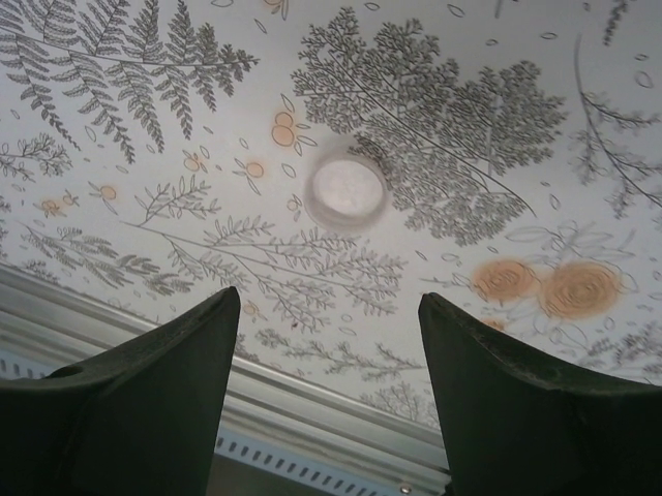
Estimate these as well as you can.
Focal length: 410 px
### To get to the cloth near (124,134) in this view, which way must the small round white plastic cap near (347,189) slide, left or right?
left

### Say the robot moves its gripper 4 centimetres forward in the direction it's pointing. Would the fingertips end up past where they'd be level with the small round white plastic cap near (347,189)?
nope

